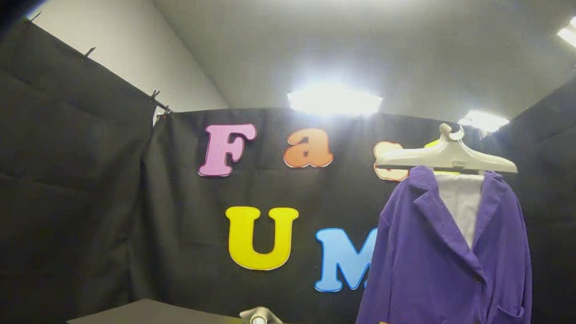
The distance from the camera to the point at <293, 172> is 117.7 cm.
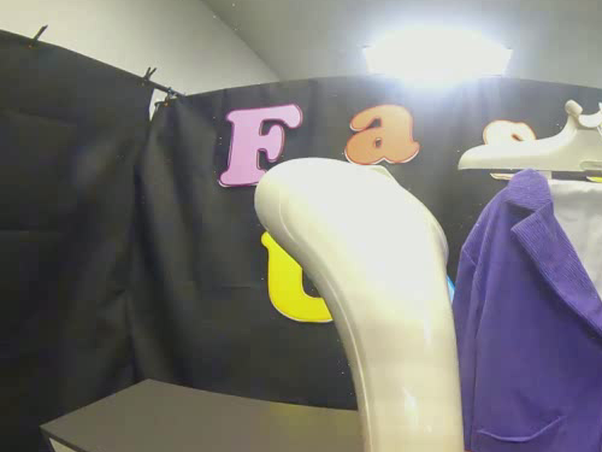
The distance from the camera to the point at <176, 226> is 117.9 cm.
